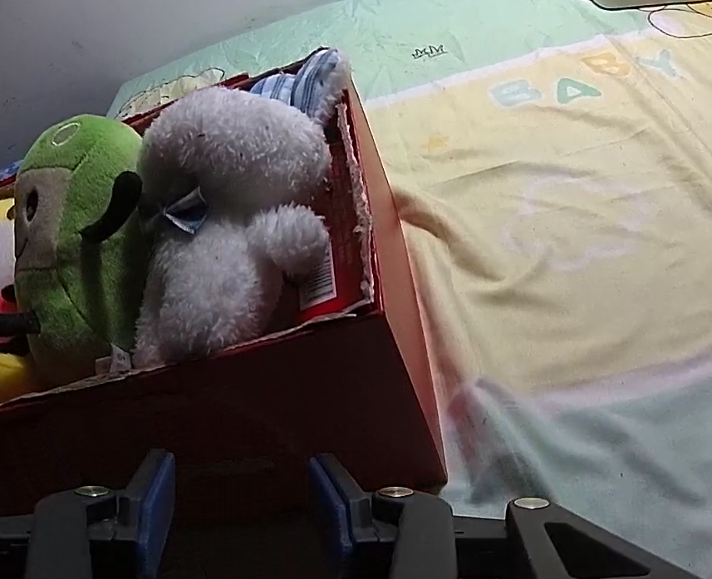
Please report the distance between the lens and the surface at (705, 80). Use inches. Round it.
16 inches
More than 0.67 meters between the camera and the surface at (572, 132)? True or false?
false
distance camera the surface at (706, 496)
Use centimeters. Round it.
23 centimeters
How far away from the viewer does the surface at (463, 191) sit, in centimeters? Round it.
41 centimeters
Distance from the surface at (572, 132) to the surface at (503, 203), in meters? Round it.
0.09 meters
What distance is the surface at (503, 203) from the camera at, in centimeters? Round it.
39 centimeters
